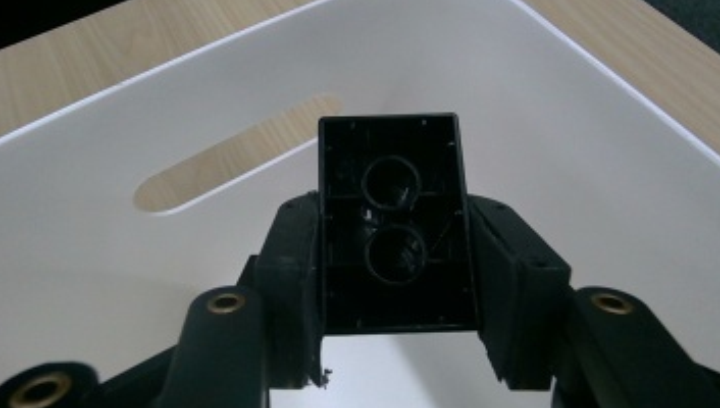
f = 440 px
How distant is the surface at x=423, y=125 from the surface at x=58, y=296, in cm? Number only. 13.1
How far is the white bin at pixel x=635, y=147 from where the picture was taken, in cm? Number only. 12.1
how far away is the surface at x=333, y=109 from the camera in this shot
Give it in cm. Number only. 29.9
